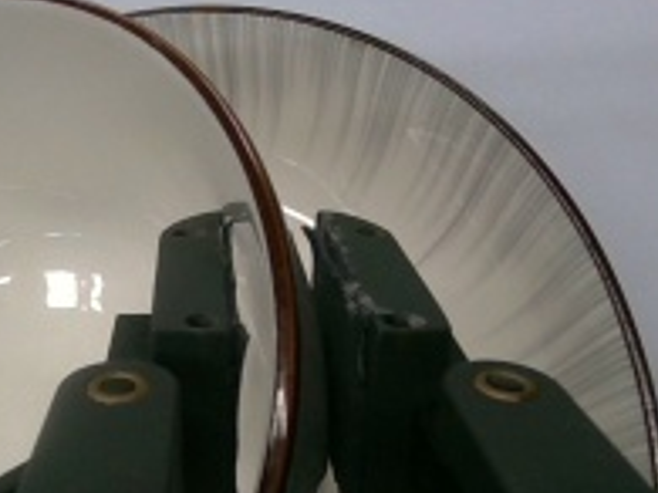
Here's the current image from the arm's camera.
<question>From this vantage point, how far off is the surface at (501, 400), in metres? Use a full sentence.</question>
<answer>Looking through the camera, the surface at (501, 400) is about 0.072 metres away.</answer>
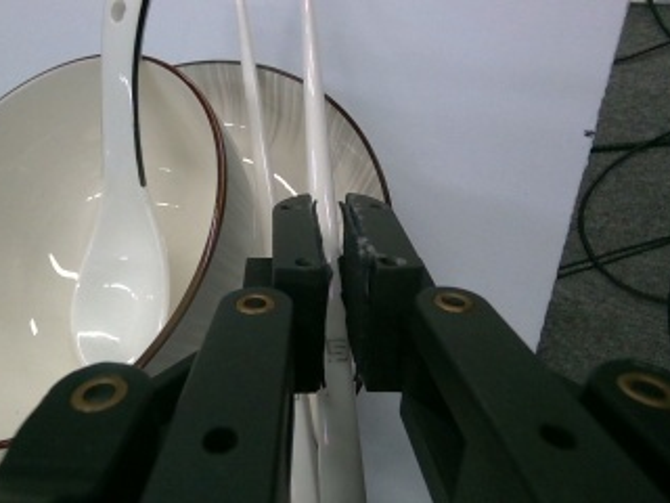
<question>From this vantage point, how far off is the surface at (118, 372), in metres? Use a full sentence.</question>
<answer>Looking through the camera, the surface at (118, 372) is about 0.061 metres away.</answer>
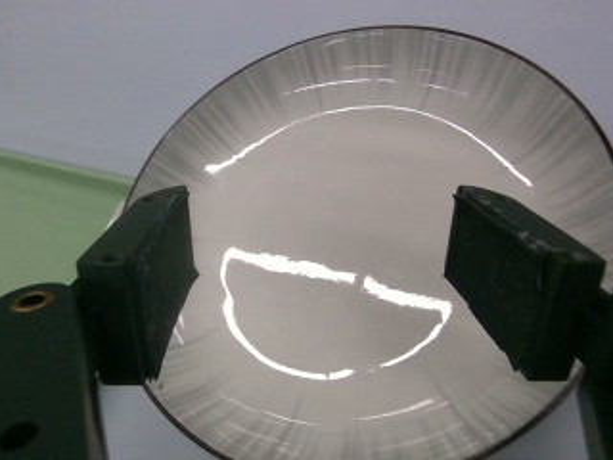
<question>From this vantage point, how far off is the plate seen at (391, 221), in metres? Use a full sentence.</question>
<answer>Looking through the camera, the plate seen at (391, 221) is about 0.169 metres away.</answer>
